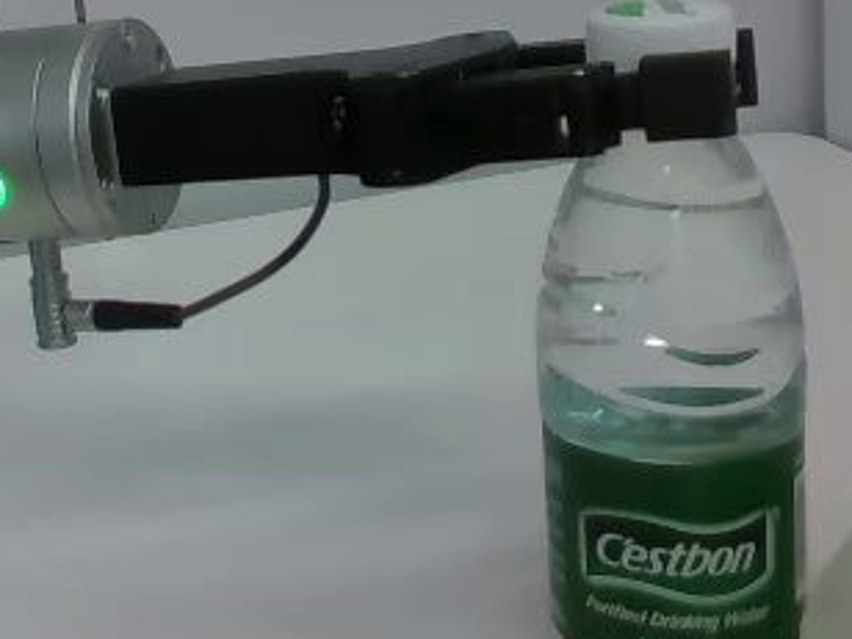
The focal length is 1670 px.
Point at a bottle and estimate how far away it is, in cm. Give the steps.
Position in the image: (668, 311)
Edges: (547, 458), (801, 456)
Span in pixels = sqrt((801 - 547)^2 + (458 - 456)^2) = 254 px
True span: about 5.5 cm
Distance from the camera = focal length * true span / span in pixels = 1670 * 5.5 / 254 = 36.2 cm
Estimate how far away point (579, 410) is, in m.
0.375
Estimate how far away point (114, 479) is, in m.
0.558
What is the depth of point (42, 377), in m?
0.644
